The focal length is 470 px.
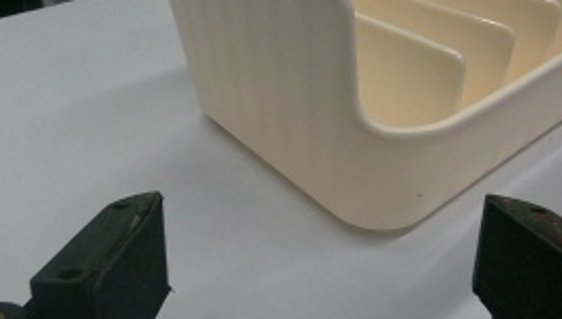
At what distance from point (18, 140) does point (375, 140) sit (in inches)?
7.19

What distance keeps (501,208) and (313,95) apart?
0.07 meters

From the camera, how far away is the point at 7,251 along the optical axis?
0.17 metres

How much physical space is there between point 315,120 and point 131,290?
0.09 metres

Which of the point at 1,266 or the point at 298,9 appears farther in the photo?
the point at 1,266

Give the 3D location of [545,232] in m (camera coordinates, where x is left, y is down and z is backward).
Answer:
(-0.045, 0.013, -0.079)

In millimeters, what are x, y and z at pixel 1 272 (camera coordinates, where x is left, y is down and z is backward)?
(101, 41, -162)

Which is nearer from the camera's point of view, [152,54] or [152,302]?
[152,302]

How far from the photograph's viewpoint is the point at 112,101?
253 mm

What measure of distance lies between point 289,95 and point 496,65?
0.07 m

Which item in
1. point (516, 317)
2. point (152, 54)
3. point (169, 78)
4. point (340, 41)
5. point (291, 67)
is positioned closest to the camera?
point (516, 317)

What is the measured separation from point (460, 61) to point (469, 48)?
32mm

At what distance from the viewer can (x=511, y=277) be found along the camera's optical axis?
85 millimetres

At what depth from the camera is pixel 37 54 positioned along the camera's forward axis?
30.4 cm

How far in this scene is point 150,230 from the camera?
0.09 m

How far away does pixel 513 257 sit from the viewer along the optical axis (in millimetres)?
85

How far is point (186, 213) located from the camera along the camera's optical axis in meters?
0.18

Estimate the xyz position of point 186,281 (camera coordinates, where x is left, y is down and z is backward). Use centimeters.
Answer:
(3.2, 4.2, -15.6)

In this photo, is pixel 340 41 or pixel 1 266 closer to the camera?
pixel 340 41

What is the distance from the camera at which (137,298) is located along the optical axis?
0.266 feet

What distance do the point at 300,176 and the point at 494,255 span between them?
95 millimetres

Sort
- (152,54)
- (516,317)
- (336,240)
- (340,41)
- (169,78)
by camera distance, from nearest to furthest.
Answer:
(516,317)
(340,41)
(336,240)
(169,78)
(152,54)

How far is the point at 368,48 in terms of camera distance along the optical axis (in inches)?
6.59
